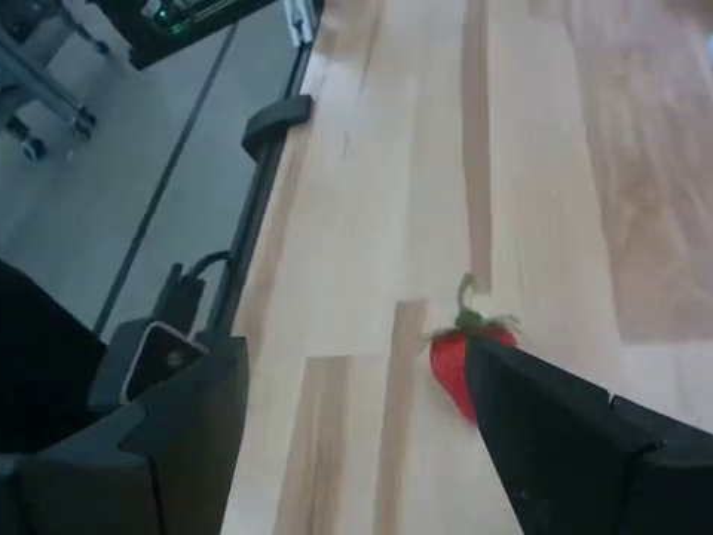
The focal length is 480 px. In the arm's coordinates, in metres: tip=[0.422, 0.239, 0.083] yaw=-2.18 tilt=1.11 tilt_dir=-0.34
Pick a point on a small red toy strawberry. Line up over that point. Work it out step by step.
Small red toy strawberry: pixel (450, 339)
Spot straight below the gripper: (466, 466)
Offset right in the image ≈ 0.009 m (measured in the arm's xy plane; from this camera angle, the point appears left of the landing spot)
Offset up in the image ≈ 0.036 m
Image right, in the arm's axes = (cos(yaw), sin(yaw)) = (cos(-2.18), sin(-2.18)) = (-0.572, -0.820)
Image up, in the arm's axes = (-sin(yaw), cos(yaw)) = (0.820, -0.572)
Move = offset right * image right + offset up * image up = 0.009 * (-0.572, -0.820) + 0.036 * (0.820, -0.572) = (0.024, -0.028) m
New position = tip + move = (0.422, 0.239) + (0.024, -0.028) = (0.446, 0.211) m
Length of the move = sqrt(0.024^2 + (-0.028)^2) = 0.037 m
Lined up to begin with (within 0.02 m)? 0.037 >= 0.02, so no
